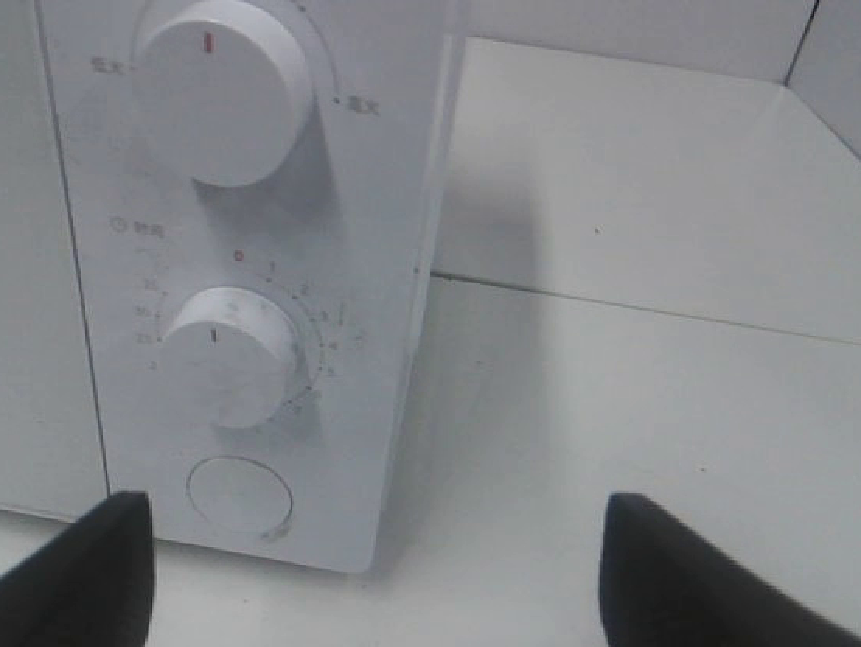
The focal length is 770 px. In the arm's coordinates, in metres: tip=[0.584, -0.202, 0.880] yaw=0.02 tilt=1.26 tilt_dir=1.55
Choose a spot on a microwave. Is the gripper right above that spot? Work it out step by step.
Microwave: pixel (160, 209)
Going straight down, the gripper lands: below the image
Error right in the image ~ -0.055 m
Error up in the image ~ 0.110 m
Image right, in the arm's axes = (cos(yaw), sin(yaw)) = (cos(0.02), sin(0.02)) = (1.000, 0.020)
Image up, in the arm's axes = (-sin(yaw), cos(yaw)) = (-0.020, 1.000)
Move = error right * image right + error up * image up = -0.055 * (1.000, 0.020) + 0.110 * (-0.020, 1.000) = (-0.057, 0.109) m
New position = tip + move = (0.584, -0.202) + (-0.057, 0.109) = (0.527, -0.093) m
Length of the move = sqrt((-0.057)**2 + 0.109**2) = 0.123 m
Lined up (within 0.02 m)? 0.123 >= 0.02, so no
